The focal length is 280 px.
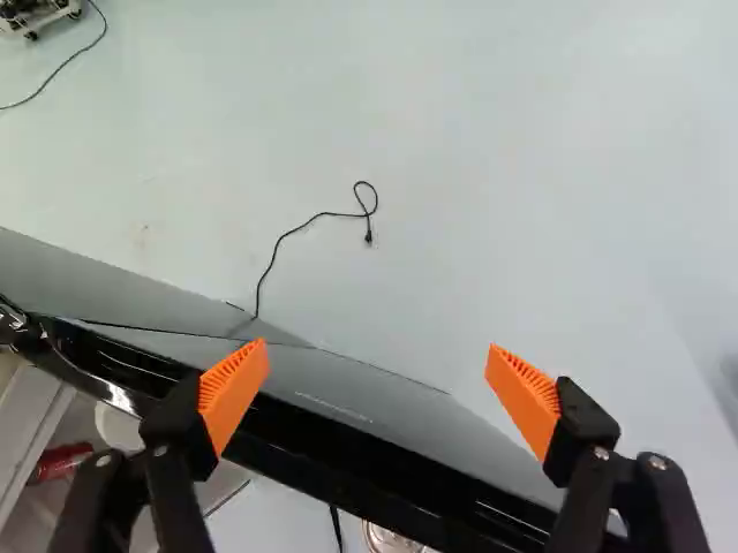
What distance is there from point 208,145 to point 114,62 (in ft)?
3.101

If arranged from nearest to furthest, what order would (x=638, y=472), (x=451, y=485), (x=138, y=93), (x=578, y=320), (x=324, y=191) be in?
(x=638, y=472)
(x=451, y=485)
(x=578, y=320)
(x=324, y=191)
(x=138, y=93)

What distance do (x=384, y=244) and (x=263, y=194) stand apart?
577mm

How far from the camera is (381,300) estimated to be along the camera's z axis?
1.035 metres

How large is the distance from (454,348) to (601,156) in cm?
101.6

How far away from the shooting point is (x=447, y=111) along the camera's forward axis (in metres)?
1.235

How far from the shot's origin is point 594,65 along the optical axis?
1249 mm

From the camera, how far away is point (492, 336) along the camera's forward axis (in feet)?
3.193

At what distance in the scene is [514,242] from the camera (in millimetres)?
1058

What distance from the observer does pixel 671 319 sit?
94.6 centimetres

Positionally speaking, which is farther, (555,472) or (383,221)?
(383,221)

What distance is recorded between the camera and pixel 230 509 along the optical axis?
2.869 feet

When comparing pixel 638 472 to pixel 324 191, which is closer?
pixel 638 472

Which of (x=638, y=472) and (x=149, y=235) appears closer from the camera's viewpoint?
(x=638, y=472)

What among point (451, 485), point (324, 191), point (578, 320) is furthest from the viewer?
point (324, 191)

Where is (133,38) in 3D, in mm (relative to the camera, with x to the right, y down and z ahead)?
(-1424, -1451, 1536)

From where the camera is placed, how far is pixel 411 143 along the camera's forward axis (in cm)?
120.5

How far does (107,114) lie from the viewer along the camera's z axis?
1386 millimetres

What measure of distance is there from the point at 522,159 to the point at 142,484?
54.88 inches

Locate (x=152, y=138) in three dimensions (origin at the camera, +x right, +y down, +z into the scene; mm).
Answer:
(-1089, -720, 1318)

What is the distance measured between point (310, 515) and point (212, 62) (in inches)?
81.94

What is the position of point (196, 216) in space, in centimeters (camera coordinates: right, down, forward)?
(-78.1, -30.9, 118.6)

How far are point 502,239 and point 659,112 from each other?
3.146 feet
